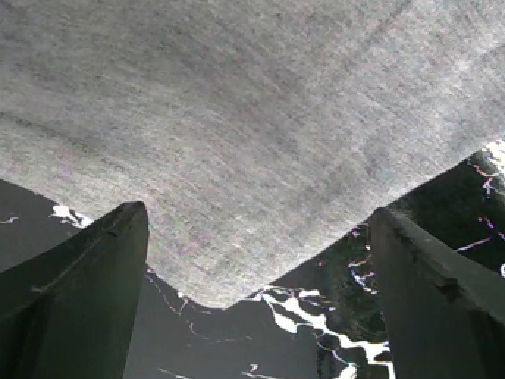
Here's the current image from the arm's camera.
(1) Is the grey cloth at pixel <259, 8> within a radius of 0.042 m around the gripper fingertips? True or false?
Solution: false
